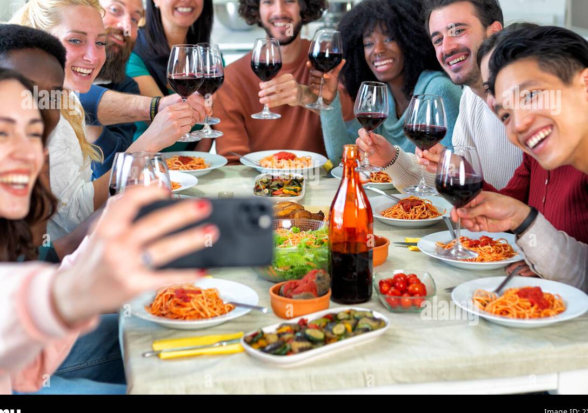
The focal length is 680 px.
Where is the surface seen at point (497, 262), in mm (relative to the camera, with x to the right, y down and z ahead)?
(453, 125, 1526)

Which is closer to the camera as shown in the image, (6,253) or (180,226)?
(180,226)

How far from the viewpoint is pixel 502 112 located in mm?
1436

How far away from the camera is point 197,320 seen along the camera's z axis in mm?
1240

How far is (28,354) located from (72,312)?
11 centimetres

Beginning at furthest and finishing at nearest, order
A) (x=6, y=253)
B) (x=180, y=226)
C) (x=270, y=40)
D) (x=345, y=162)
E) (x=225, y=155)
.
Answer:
(x=225, y=155), (x=270, y=40), (x=345, y=162), (x=6, y=253), (x=180, y=226)

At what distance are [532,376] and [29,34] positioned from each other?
56.4 inches

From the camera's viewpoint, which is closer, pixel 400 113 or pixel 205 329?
pixel 205 329

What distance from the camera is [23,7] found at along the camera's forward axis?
2311 millimetres

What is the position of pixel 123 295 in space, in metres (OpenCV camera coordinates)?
(-0.17, 0.09, 0.68)

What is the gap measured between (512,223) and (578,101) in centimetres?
30

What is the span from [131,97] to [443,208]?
1.35m

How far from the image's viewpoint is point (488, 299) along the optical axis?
1327 mm

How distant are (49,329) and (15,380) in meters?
0.56

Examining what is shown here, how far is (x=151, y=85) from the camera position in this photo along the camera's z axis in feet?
10.9

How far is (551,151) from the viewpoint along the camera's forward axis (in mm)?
1364

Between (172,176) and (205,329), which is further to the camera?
(172,176)

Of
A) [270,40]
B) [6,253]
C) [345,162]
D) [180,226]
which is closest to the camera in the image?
[180,226]

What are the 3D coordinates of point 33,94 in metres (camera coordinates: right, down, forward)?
(-0.43, -0.19, 1.12)

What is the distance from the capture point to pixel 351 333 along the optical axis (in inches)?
46.5

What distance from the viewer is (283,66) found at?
10.6ft

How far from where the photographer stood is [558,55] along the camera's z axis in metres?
1.38

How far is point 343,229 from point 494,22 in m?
1.39
